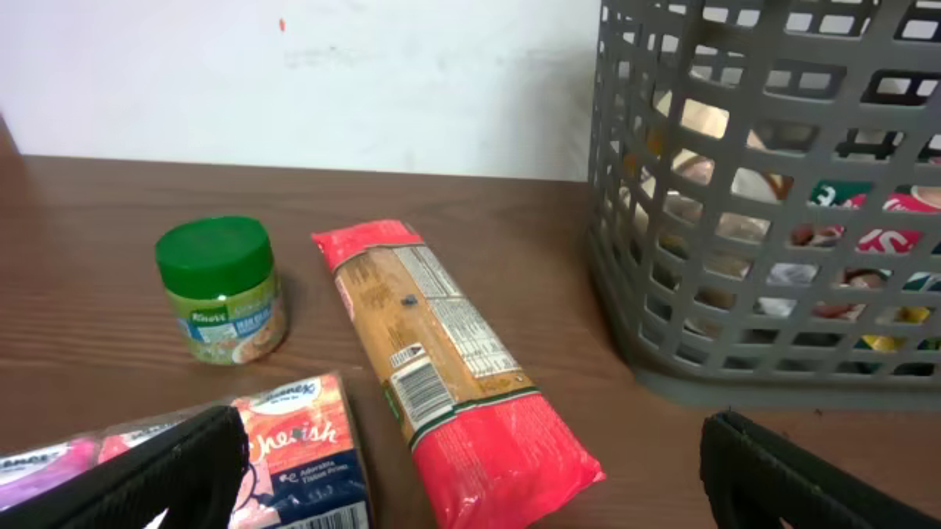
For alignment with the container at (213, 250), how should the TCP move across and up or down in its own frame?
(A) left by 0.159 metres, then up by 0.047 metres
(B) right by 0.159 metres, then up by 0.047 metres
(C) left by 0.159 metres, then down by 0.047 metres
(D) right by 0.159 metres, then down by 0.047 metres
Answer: (C)
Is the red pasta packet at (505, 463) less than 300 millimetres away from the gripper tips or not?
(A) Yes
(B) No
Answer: (A)
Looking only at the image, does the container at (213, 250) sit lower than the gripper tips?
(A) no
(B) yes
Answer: (A)
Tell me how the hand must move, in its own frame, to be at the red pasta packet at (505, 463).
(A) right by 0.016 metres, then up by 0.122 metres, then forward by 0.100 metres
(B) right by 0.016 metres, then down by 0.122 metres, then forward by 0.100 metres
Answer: (B)
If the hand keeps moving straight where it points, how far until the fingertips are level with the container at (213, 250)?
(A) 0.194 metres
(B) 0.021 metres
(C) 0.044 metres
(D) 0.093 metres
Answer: (A)
